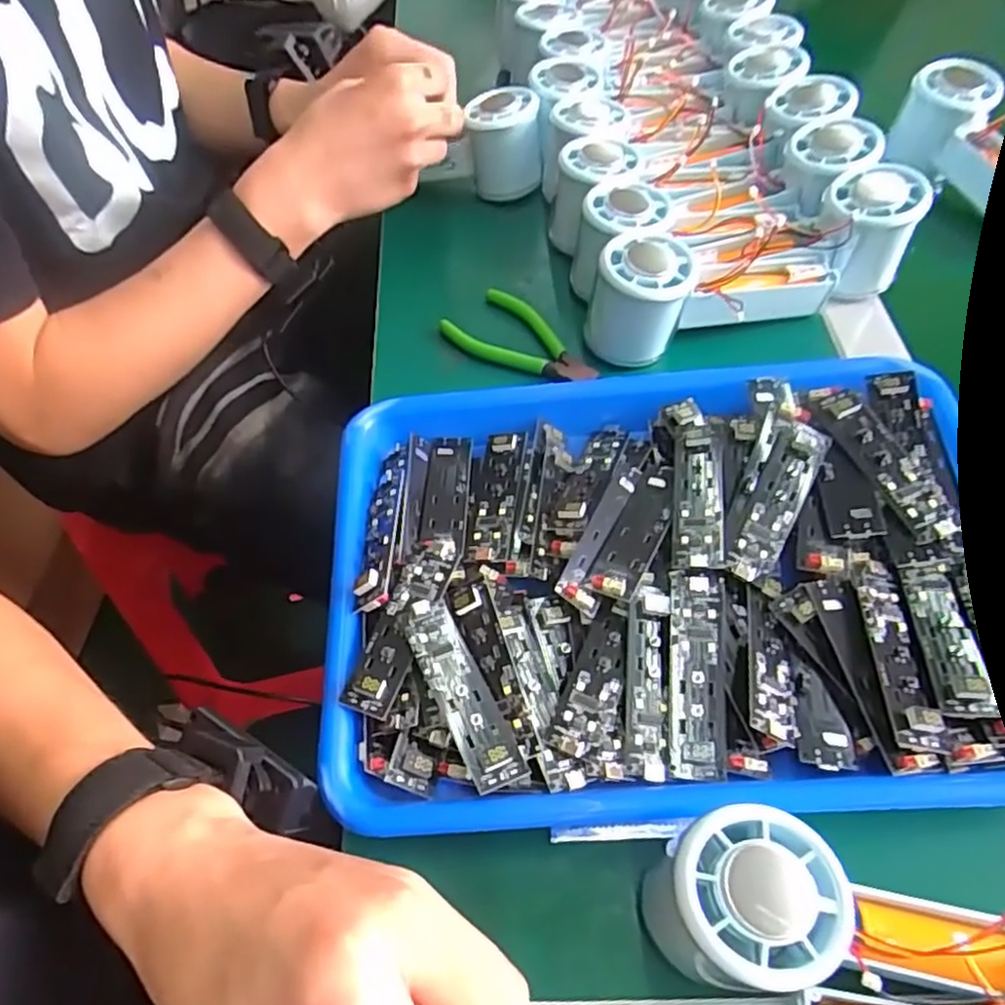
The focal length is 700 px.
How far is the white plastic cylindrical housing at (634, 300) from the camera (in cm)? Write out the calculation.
Edges: (640, 232), (640, 369)
Actual span across the line of sight ≈ 8.6 cm
Span in pixels = 369 - 232 = 137 px
Depth = focal length · actual span / span in pixels = 700 · 8.6 / 137 = 43.9 cm
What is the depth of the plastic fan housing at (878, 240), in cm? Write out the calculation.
Edges: (904, 165), (833, 301)
Actual span across the line of sight ≈ 9.9 cm
Span in pixels = √((904 - 833)² + (301 - 165)²) = 153 px
Depth = focal length · actual span / span in pixels = 700 · 9.9 / 153 = 45.3 cm
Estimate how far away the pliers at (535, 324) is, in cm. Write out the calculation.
Edges: (440, 320), (597, 376)
Actual span across the line of sight ≈ 11.2 cm
Span in pixels = √((597 - 440)² + (376 - 320)²) = 167 px
Depth = focal length · actual span / span in pixels = 700 · 11.2 / 167 = 46.9 cm
